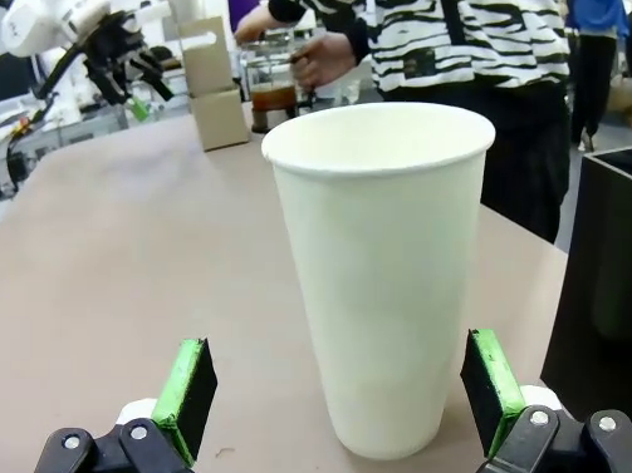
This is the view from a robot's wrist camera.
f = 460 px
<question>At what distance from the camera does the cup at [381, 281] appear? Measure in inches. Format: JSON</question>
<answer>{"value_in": 6.2}</answer>
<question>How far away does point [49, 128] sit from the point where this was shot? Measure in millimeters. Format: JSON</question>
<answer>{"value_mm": 1989}</answer>
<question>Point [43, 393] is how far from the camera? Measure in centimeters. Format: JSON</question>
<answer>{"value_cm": 28.1}</answer>
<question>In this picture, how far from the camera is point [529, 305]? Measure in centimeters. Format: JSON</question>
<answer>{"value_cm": 31.3}</answer>
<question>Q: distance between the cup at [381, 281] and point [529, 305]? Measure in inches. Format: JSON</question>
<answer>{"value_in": 8.3}</answer>
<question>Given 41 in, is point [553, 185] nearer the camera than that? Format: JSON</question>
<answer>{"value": true}</answer>
